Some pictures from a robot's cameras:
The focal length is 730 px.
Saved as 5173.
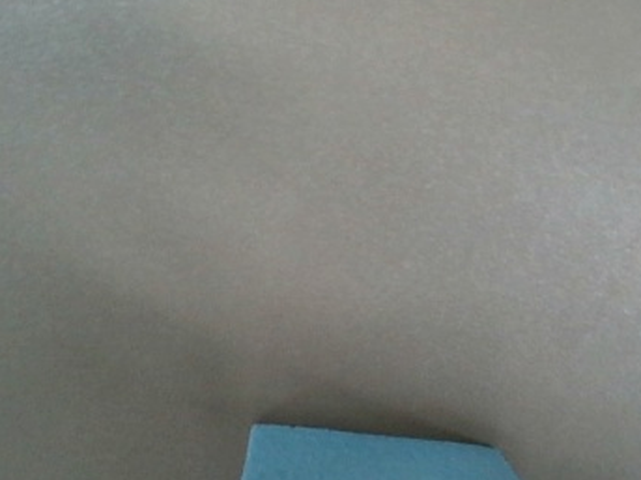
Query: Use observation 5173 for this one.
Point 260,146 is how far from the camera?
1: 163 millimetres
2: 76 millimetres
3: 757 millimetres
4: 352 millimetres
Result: 1
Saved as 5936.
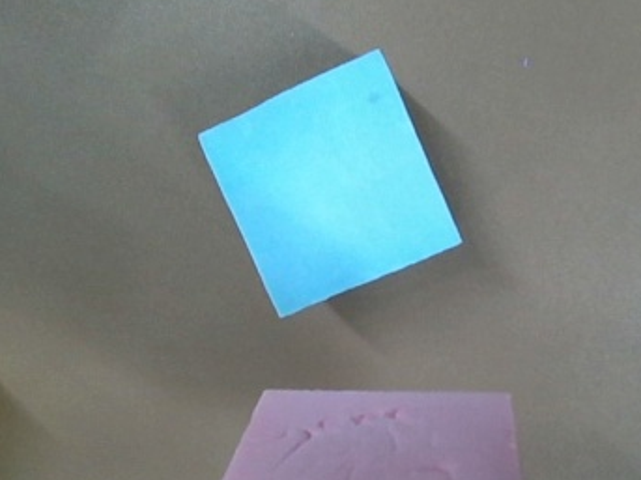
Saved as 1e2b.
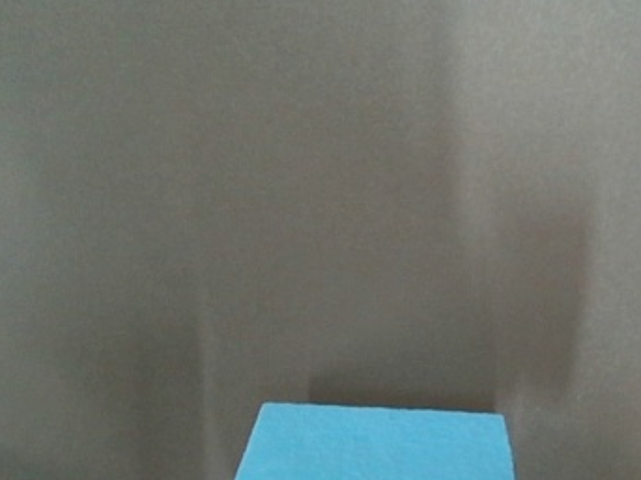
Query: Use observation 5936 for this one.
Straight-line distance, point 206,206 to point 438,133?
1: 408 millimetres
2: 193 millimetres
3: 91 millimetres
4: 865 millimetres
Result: 3
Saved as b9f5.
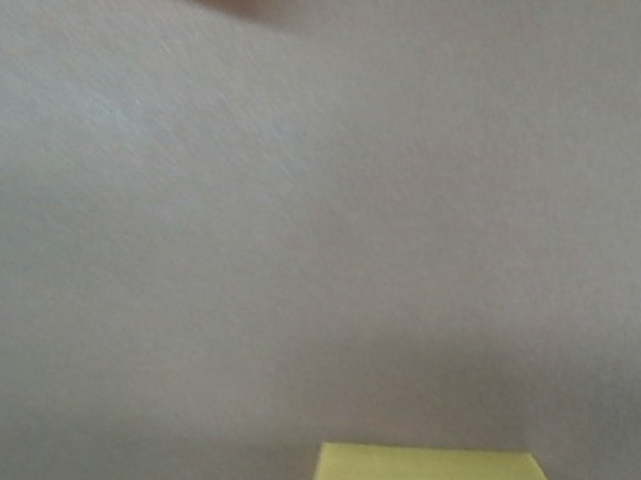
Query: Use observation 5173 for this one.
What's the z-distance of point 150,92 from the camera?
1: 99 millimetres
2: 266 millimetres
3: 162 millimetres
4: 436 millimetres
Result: 3
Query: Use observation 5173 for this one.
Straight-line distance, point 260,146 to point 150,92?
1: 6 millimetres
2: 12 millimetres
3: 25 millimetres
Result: 3
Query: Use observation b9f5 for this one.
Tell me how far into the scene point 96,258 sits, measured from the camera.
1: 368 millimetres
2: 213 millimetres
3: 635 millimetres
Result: 2
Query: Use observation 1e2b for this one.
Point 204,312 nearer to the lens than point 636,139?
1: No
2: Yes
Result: 1
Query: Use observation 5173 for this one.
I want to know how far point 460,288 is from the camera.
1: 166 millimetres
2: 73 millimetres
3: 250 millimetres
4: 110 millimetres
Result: 1
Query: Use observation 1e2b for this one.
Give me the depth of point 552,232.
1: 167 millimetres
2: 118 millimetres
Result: 1
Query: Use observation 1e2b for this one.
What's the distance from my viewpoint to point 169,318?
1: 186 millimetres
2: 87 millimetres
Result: 1
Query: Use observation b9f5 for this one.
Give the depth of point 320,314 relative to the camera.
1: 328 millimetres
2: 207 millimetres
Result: 2
